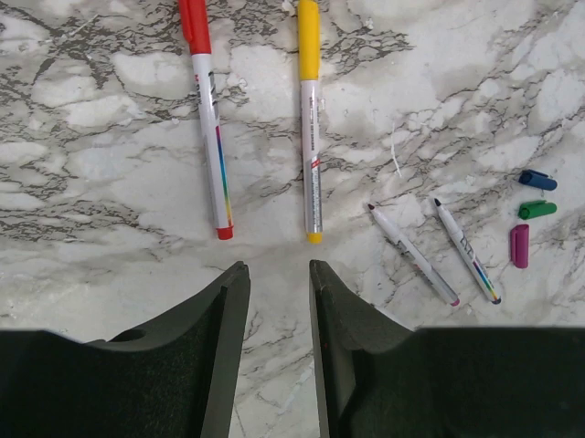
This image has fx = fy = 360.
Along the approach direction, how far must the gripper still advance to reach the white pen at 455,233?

Roughly 9.4 centimeters.

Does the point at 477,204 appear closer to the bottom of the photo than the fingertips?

No.

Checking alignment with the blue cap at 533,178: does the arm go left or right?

Right.

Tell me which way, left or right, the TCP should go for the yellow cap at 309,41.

Right.

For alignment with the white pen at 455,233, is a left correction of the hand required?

No.

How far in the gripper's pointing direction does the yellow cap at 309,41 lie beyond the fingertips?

Roughly 12.6 centimeters.

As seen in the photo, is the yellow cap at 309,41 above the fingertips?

Yes.

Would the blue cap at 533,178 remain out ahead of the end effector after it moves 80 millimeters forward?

Yes.

